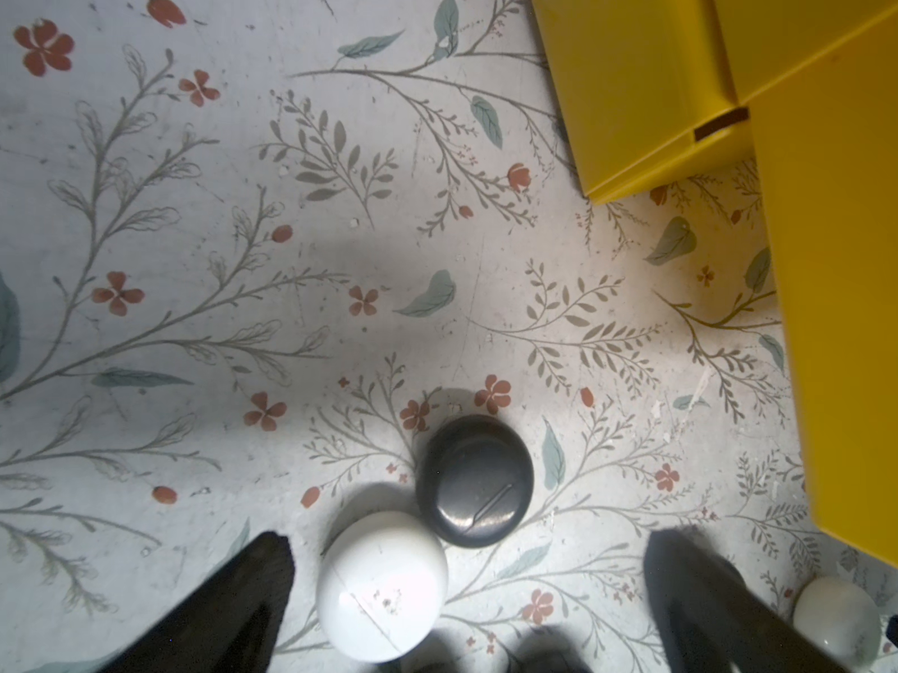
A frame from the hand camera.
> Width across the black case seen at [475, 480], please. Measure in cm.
~4.7 cm
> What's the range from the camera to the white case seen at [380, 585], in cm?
~13.5 cm
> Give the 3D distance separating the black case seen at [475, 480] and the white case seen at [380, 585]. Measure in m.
~0.048 m
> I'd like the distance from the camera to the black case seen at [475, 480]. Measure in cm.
~14.5 cm
